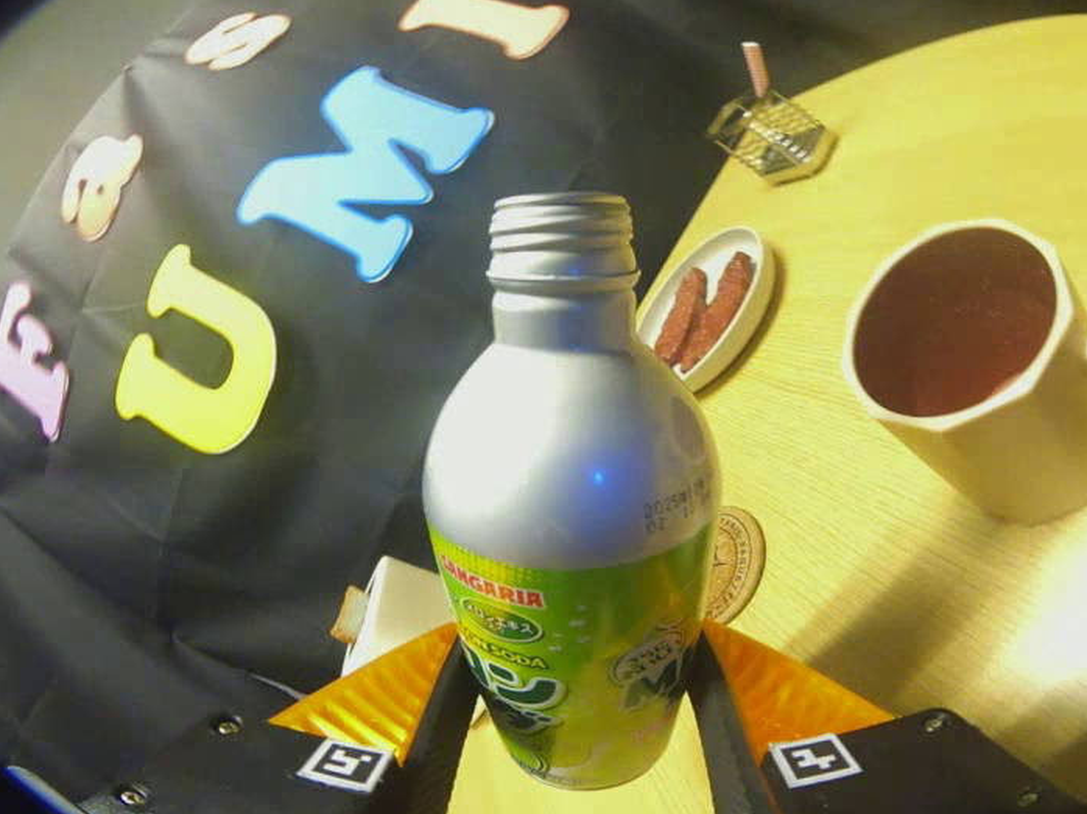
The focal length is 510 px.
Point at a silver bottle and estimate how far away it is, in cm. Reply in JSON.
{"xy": [572, 470], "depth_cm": 8.2}
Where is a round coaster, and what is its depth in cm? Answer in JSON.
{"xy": [737, 536], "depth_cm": 31.4}
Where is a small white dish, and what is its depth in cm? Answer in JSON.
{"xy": [731, 240], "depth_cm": 51.0}
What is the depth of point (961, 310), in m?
0.151
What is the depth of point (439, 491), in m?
0.092
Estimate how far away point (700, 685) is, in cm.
11.5
